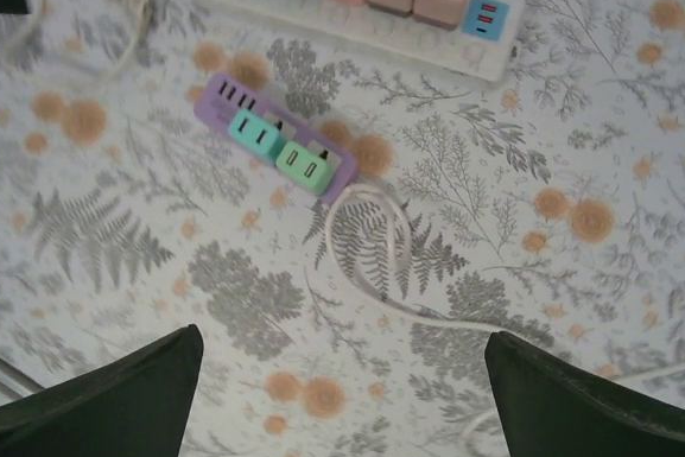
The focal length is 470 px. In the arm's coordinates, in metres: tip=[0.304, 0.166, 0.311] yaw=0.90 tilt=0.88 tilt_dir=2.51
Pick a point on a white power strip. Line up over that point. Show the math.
White power strip: at (479, 55)
Going straight down, the gripper lands at: (364, 300)
Gap right in the picture ≈ 0.102 m
Gap up in the picture ≈ 0.217 m
Picture right, in the arm's axes = (cos(yaw), sin(yaw)) = (cos(0.90), sin(0.90)) = (0.622, 0.783)
Picture up, in the arm's axes = (-sin(yaw), cos(yaw)) = (-0.783, 0.622)
Move = gap right · picture right + gap up · picture up = 0.102 · (0.622, 0.783) + 0.217 · (-0.783, 0.622) = (-0.106, 0.215) m
Goal = tip + move = (0.304, 0.166) + (-0.106, 0.215) = (0.198, 0.381) m
Distance to move = √((-0.106)² + 0.215²) = 0.240 m
Lined up already (within 0.02 m)? 0.240 ≥ 0.02, so no
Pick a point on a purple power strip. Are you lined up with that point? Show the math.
Purple power strip: at (222, 99)
Going straight down, the gripper lands at: (364, 300)
Gap right in the picture ≈ -0.130 m
Gap up in the picture ≈ 0.186 m
Picture right, in the arm's axes = (cos(yaw), sin(yaw)) = (cos(0.90), sin(0.90)) = (0.622, 0.783)
Picture up, in the arm's axes = (-sin(yaw), cos(yaw)) = (-0.783, 0.622)
Move = gap right · picture right + gap up · picture up = -0.130 · (0.622, 0.783) + 0.186 · (-0.783, 0.622) = (-0.226, 0.014) m
Goal = tip + move = (0.304, 0.166) + (-0.226, 0.014) = (0.078, 0.180) m
Distance to move = √((-0.226)² + 0.014²) = 0.226 m
Lined up (within 0.02 m)? 0.226 ≥ 0.02, so no
